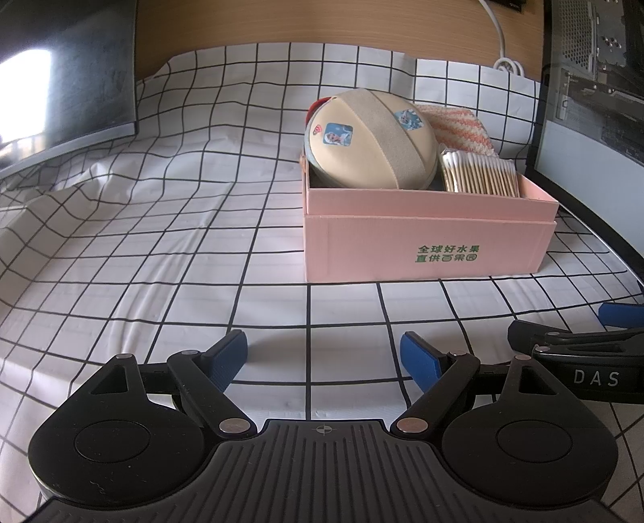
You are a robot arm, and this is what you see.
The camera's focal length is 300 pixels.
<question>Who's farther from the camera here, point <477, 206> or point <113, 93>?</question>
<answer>point <113, 93></answer>
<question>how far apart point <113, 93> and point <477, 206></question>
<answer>0.385 m</answer>
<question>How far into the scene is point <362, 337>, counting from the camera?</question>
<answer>0.144 m</answer>
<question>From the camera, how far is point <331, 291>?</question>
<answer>0.175 m</answer>
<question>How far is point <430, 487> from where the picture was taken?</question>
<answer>0.040 m</answer>
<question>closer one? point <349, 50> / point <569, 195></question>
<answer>point <569, 195></answer>
